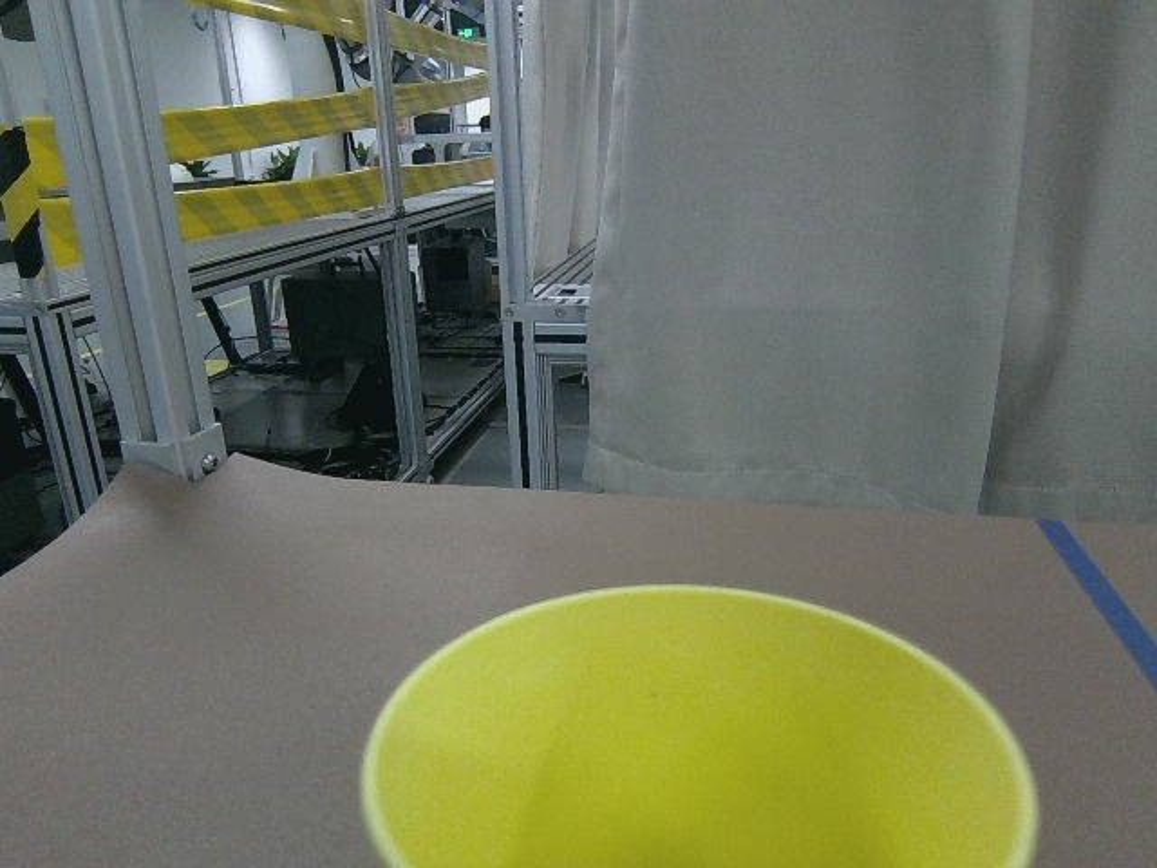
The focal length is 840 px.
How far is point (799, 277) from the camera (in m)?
0.895
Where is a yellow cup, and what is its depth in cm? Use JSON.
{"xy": [664, 724], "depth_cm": 16.6}
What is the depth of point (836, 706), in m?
0.151
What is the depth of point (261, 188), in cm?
160.3
